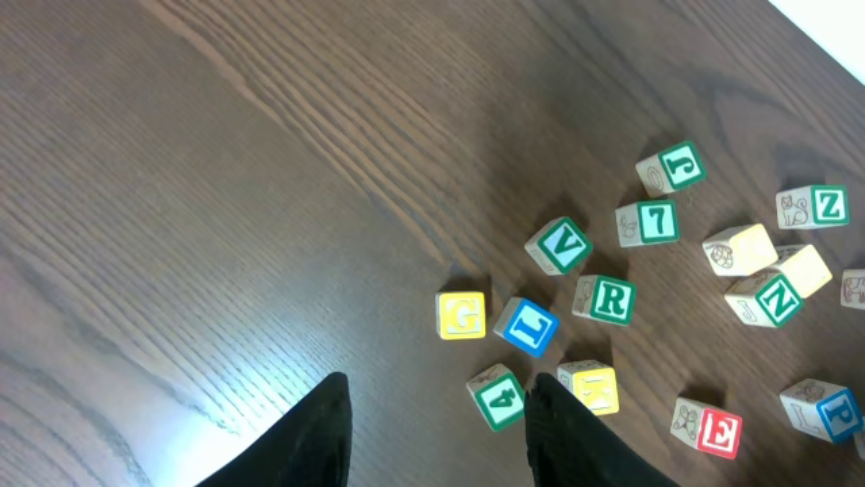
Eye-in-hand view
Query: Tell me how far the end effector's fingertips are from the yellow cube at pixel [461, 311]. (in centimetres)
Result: 19.7
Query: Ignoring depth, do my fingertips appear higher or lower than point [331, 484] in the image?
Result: higher
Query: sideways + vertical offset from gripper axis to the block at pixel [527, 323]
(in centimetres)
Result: right 6.2; down 10.6
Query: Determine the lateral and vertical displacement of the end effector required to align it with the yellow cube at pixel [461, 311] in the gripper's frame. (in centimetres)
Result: right 1.7; down 9.6
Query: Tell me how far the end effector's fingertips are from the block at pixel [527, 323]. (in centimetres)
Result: 21.0
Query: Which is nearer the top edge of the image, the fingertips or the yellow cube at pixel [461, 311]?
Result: the yellow cube at pixel [461, 311]
